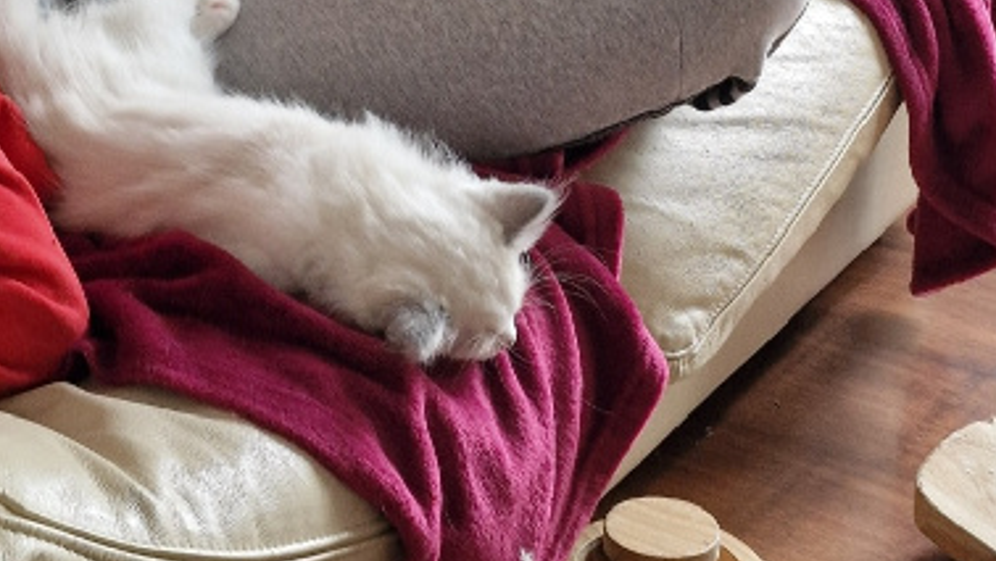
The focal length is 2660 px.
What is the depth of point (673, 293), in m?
2.103
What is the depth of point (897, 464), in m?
2.498
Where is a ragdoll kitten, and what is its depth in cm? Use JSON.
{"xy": [241, 151], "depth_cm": 192.7}
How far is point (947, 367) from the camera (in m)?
2.687
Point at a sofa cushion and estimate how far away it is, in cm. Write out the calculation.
Pixel: (747, 180)
Edge pixels: (644, 320), (868, 22)
Size in pixels = sqrt((868 - 644)**2 + (320 - 22)**2) = 373 px
Actual size ~ 31.2 cm
Depth = focal length * actual size / size in pixels = 2660 * 31.2 / 373 = 222.5 cm
